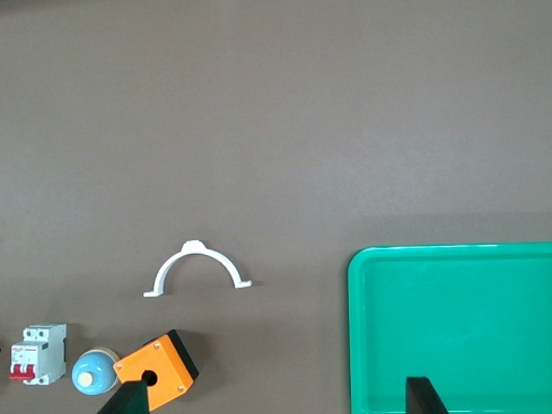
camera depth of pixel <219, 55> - 63.6 cm
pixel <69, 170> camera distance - 65.5 cm
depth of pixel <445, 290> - 59.1 cm
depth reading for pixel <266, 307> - 61.9 cm
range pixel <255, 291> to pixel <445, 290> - 26.7 cm
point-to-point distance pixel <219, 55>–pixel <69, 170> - 27.3 cm
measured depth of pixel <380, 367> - 59.8 cm
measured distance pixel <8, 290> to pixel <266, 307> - 38.2 cm
